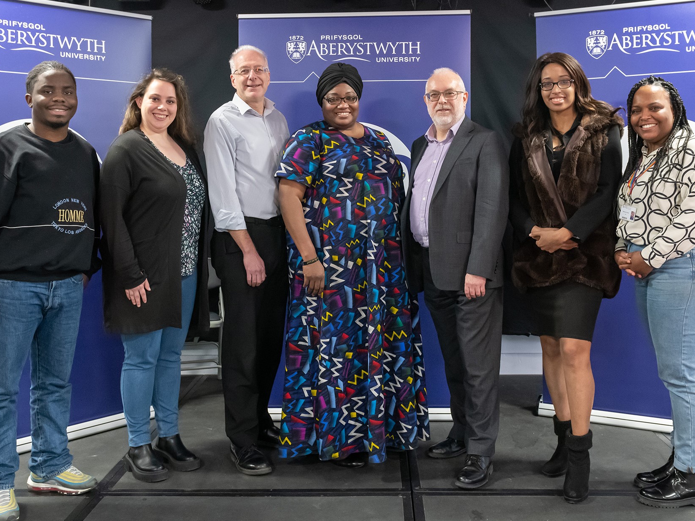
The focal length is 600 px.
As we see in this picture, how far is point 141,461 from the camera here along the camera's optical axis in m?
2.69

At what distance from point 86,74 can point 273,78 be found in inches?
39.4

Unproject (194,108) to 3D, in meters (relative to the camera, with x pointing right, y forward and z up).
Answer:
(-1.10, 4.28, 1.09)

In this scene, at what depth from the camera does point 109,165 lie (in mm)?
2509

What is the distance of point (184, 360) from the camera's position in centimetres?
452

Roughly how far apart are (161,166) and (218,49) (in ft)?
6.56

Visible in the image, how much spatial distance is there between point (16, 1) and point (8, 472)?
2.21m

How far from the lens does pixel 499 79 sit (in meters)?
4.11

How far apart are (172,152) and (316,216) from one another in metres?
0.72

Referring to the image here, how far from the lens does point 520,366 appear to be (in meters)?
4.51

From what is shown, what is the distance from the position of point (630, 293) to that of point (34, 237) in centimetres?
297

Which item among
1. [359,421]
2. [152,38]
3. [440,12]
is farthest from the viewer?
[152,38]

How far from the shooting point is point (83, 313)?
3198 millimetres

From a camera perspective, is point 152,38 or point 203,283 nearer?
point 203,283

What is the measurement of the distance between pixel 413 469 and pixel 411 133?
1.84 meters

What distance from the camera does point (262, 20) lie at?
11.1ft

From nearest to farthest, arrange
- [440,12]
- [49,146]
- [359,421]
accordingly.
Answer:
[49,146] < [359,421] < [440,12]

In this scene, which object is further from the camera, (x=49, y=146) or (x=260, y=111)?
(x=260, y=111)

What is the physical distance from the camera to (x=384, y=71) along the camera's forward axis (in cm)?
342

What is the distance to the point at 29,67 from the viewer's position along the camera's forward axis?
296cm

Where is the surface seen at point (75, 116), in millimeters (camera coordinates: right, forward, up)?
(-1430, 3120, 754)

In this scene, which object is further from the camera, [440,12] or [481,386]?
[440,12]

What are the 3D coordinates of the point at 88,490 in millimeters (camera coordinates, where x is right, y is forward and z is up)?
(-1103, 2529, -977)
